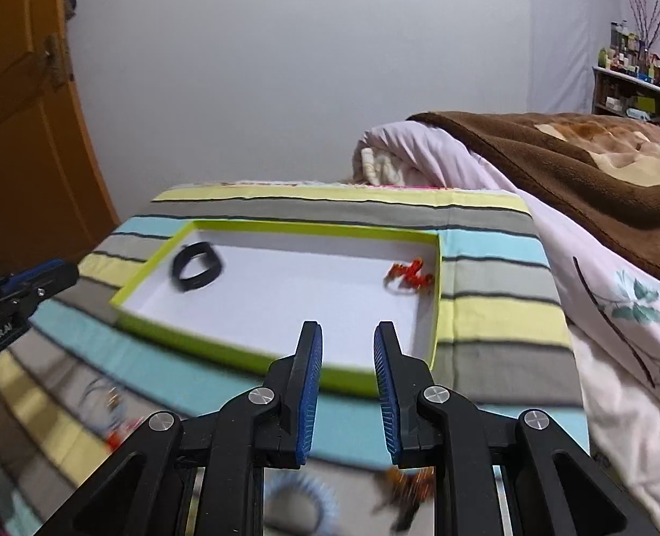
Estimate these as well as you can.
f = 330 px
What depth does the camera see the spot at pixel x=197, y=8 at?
85.7 centimeters
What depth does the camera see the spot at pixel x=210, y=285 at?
31.4 centimeters
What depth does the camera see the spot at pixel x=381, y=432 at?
18.6 centimeters
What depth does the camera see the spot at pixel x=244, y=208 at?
43.7 centimeters
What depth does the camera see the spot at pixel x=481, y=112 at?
137.8 centimeters
